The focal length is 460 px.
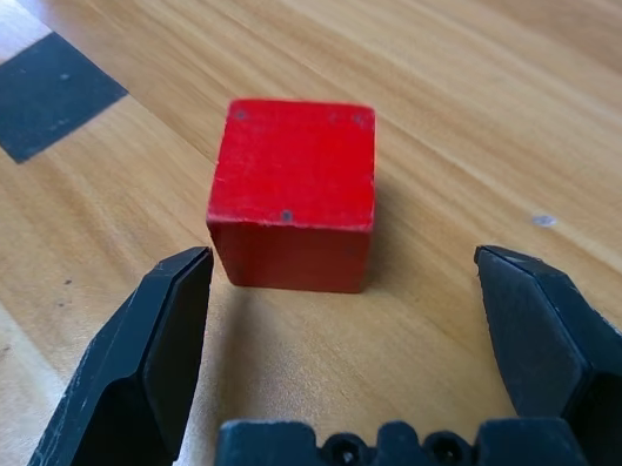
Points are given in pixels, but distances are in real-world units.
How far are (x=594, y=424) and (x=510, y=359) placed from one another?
0.083 ft

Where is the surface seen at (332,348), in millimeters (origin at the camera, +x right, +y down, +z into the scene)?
(6, 32, 128)

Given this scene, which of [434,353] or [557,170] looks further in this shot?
[557,170]

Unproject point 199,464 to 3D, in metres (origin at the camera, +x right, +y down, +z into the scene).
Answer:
(-0.028, 0.059, 0.114)

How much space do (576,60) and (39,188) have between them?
21.0 cm

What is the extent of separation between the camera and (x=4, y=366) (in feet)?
0.409

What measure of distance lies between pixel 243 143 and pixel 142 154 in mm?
65

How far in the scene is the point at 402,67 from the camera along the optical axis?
0.187 metres

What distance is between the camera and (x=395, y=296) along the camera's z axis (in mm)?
137

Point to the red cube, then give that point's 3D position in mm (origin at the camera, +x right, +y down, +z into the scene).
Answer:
(292,176), at (-4, -14, 112)

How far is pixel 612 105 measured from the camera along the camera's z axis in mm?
176

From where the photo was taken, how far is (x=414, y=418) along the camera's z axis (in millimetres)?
119

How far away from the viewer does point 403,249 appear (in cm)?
14.5

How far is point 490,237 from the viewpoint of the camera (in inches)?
5.78

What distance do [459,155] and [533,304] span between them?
79mm

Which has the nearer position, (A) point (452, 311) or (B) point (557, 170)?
(A) point (452, 311)

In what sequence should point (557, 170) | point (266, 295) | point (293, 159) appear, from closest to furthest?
1. point (293, 159)
2. point (266, 295)
3. point (557, 170)

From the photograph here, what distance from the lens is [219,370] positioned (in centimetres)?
12.6
